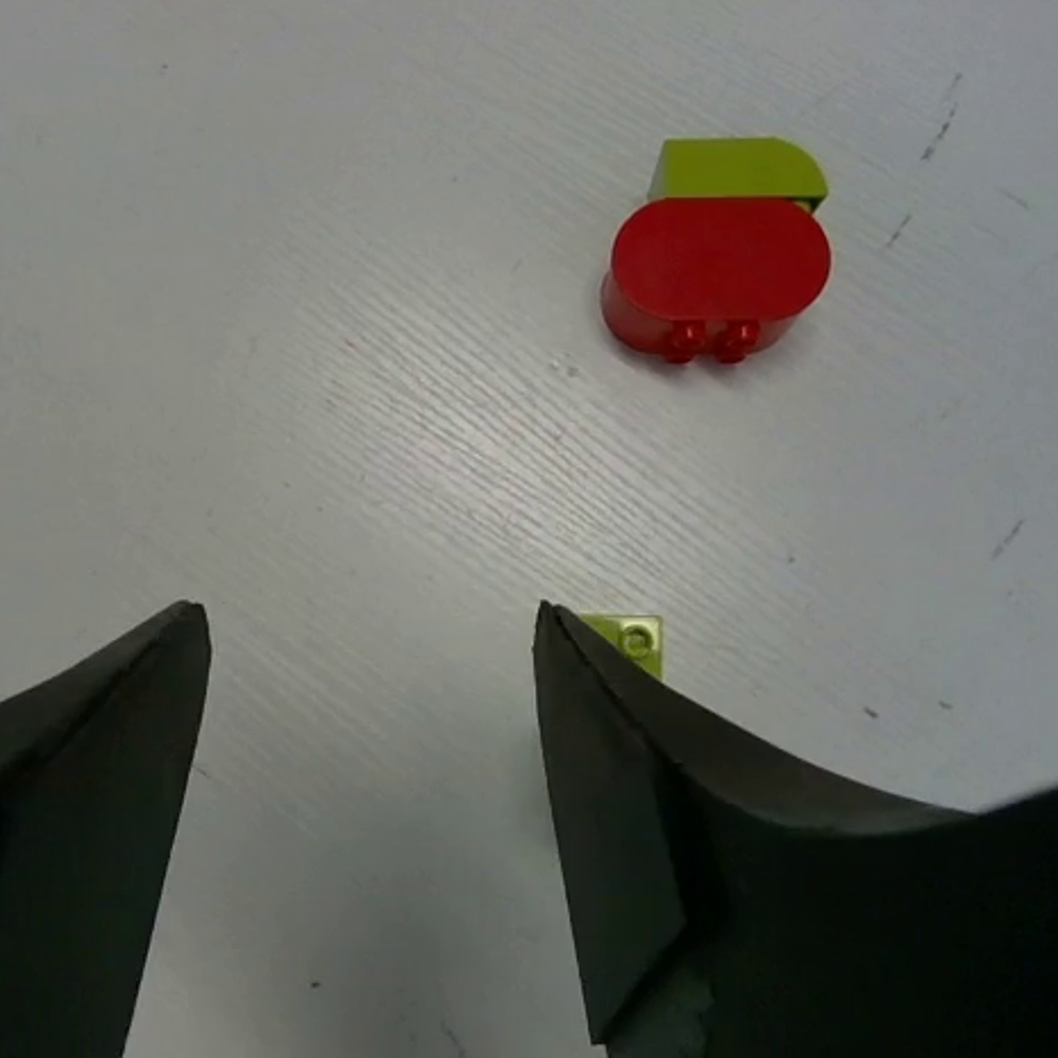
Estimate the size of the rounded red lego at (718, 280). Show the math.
True size ≈ 6.3 cm
Edges: (605, 280), (825, 280)
Size in pixels = 825 - 605 = 220 px
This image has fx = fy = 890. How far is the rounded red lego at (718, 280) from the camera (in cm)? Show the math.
Depth = focal length · true size / size in pixels = 890 · 6.3 / 220 = 25.5 cm
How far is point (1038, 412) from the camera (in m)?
0.28
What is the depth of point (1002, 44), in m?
0.29
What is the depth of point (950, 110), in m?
0.29
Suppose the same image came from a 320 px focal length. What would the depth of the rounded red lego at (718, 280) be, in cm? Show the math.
Depth = focal length · true size / size in pixels = 320 · 6.3 / 220 = 9.2 cm
